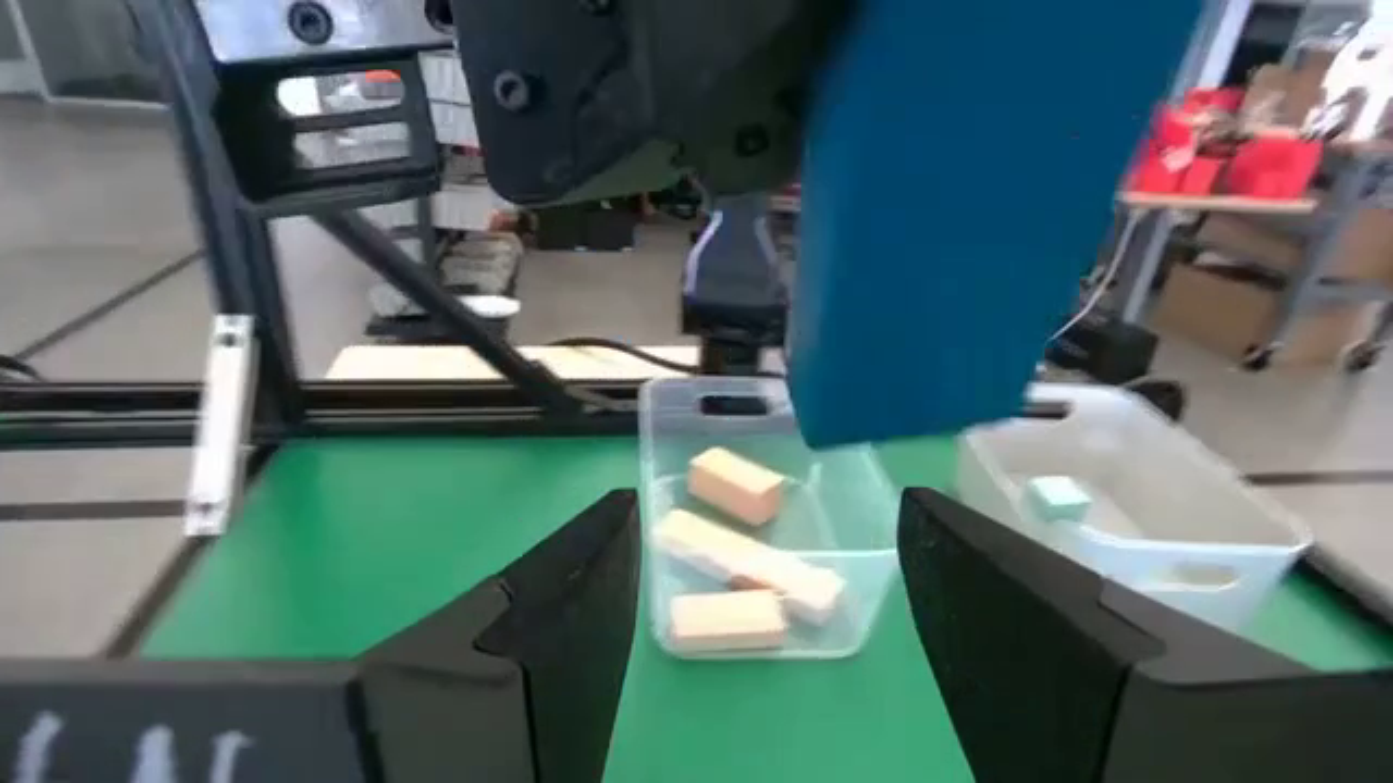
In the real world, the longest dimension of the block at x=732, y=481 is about 2.7 inches.
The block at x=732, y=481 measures 1.5 inches across.
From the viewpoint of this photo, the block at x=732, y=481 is 18.5 inches away.
